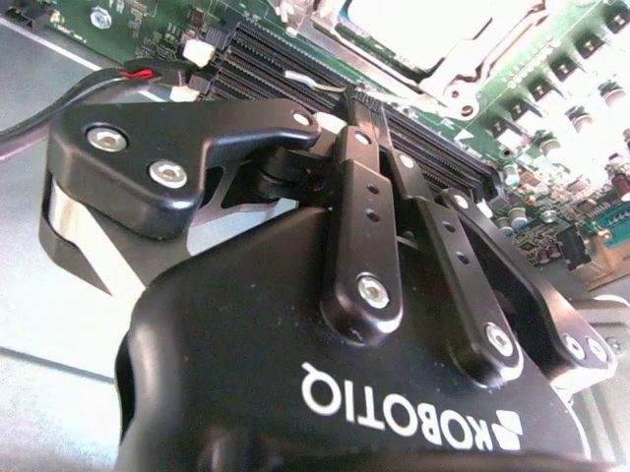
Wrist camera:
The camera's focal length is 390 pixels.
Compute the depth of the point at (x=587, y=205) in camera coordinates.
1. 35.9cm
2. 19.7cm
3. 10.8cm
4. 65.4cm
2
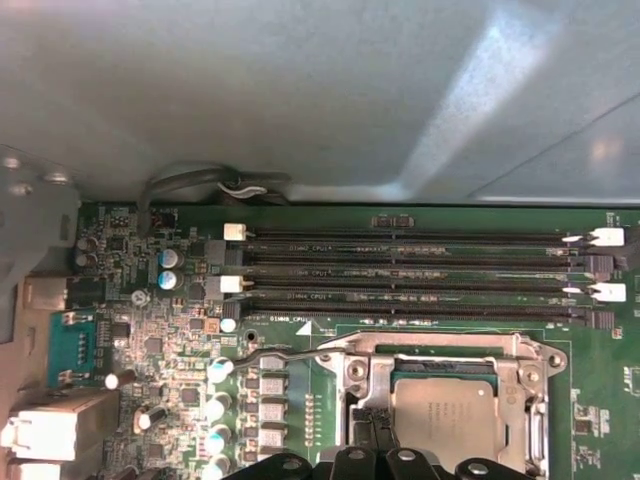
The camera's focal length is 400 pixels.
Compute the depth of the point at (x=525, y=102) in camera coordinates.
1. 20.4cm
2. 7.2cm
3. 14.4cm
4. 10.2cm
2
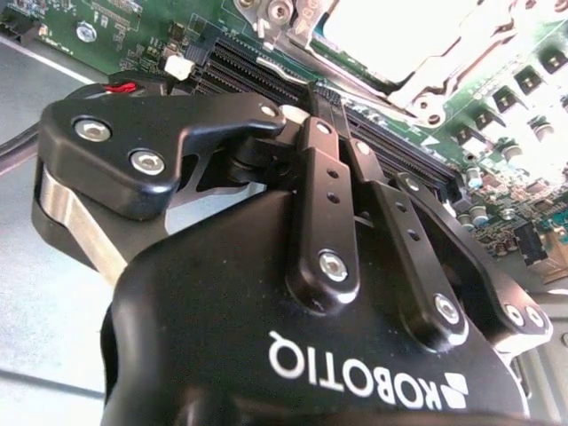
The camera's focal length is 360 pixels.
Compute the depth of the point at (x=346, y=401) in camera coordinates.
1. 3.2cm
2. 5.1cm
2
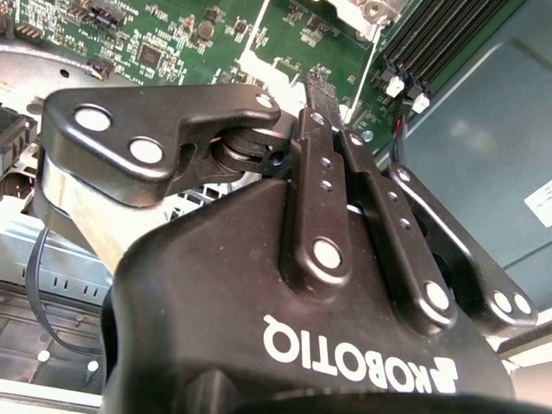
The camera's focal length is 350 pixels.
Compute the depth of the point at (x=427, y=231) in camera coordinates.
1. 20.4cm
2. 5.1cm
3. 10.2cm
3
